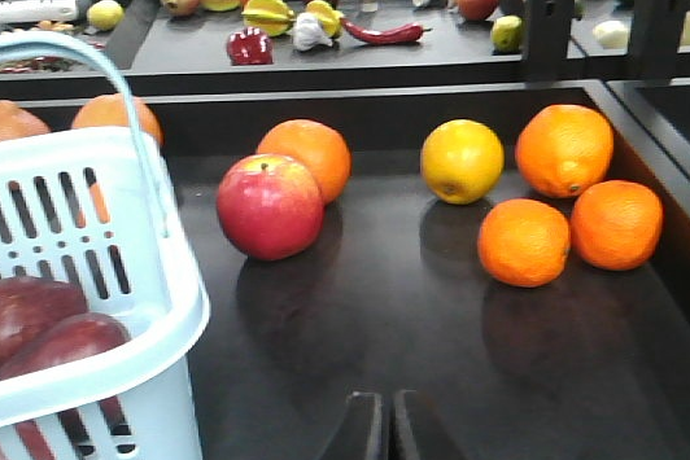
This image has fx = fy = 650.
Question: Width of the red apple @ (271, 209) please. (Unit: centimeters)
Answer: The real-world width of the red apple @ (271, 209) is close to 9.3 cm.

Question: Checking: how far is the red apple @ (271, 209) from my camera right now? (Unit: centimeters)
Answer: The camera depth at the red apple @ (271, 209) is 54.8 cm.

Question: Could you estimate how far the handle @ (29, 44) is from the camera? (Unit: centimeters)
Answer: The handle @ (29, 44) has a depth from the camera of 28.9 cm.

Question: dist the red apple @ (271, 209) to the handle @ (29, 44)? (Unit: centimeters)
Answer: The segment joining the red apple @ (271, 209) and the handle @ (29, 44) has a length of 27.0 cm.

